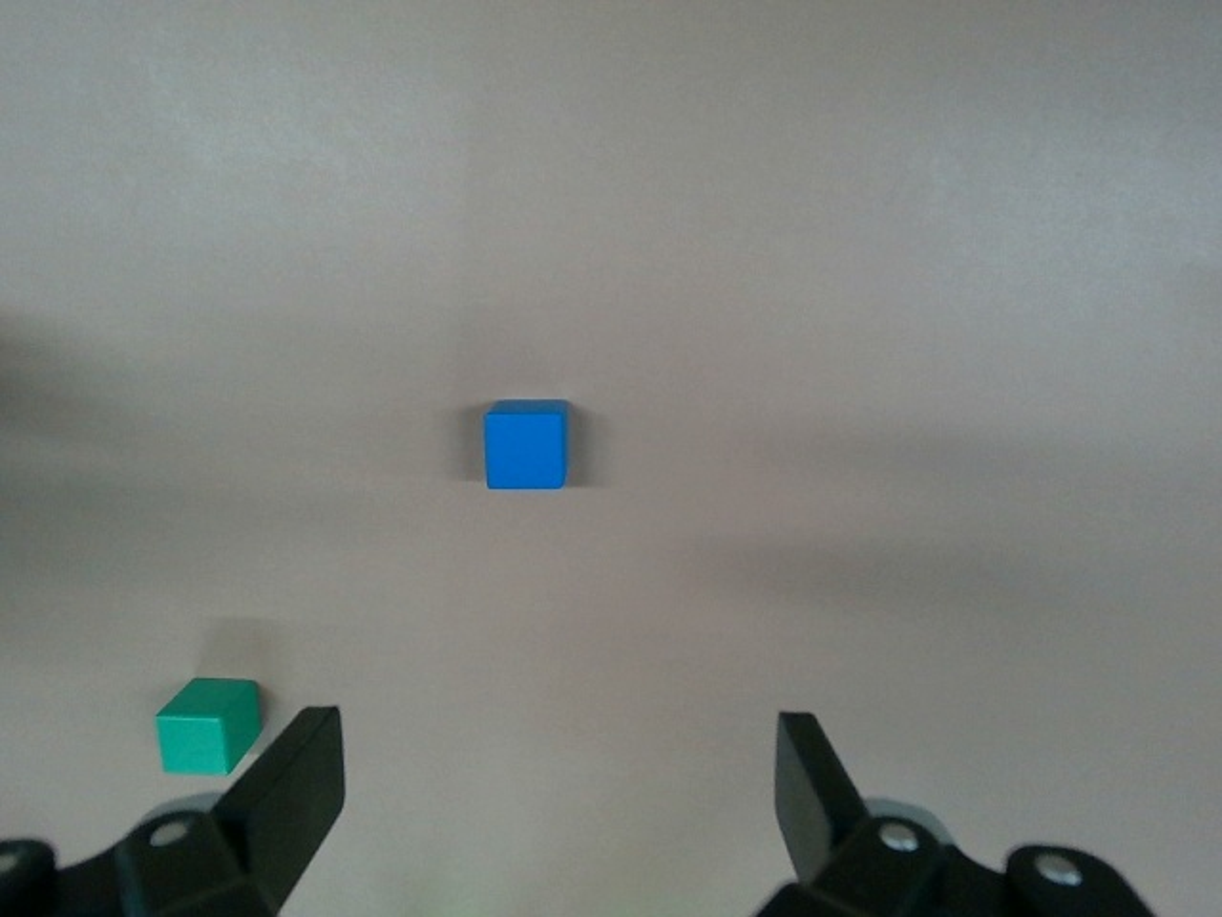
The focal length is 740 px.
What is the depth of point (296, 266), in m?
0.482
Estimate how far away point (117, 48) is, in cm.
44.8
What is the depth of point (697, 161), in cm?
46.4
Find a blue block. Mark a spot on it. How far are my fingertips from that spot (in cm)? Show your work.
Where the fingertips would meet: pixel (567, 730), depth: about 16.4 cm
Blue block: pixel (524, 430), depth: about 46.1 cm
Ahead = object depth - fingertip depth = 46.1 - 16.4 = 29.7 cm
Right of the fingertips: about -4.6 cm
Down from the fingertips: about -7.9 cm
Distance = sqrt(ahead^2 + right^2 + down^2) = sqrt(29.7^2 + (-4.6)^2 + (-7.9)^2) = 31.1 cm
